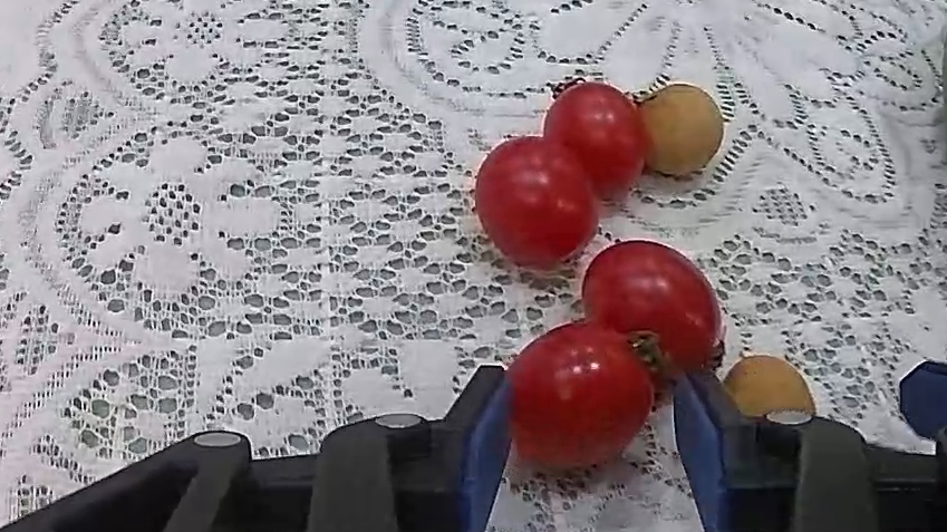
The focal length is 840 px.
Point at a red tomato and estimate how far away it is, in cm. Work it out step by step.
Position in the image: (581, 390)
Edges: (578, 322), (585, 467)
Size in the image = sqrt((585 - 578)**2 + (467 - 322)**2) = 145 px
Actual size ~ 3.0 cm
Depth = focal length * actual size / size in the image = 840 * 3.0 / 145 = 17.4 cm
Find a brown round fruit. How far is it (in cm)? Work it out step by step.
Position in the image: (680, 119)
Edges: (678, 84), (688, 175)
Size in the image = sqrt((688 - 678)**2 + (175 - 84)**2) = 92 px
Actual size ~ 2.6 cm
Depth = focal length * actual size / size in the image = 840 * 2.6 / 92 = 23.7 cm
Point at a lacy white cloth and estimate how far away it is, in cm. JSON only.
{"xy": [117, 48], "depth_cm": 22.0}
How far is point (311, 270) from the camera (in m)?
0.193
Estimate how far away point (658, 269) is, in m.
0.187
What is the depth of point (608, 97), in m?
0.223
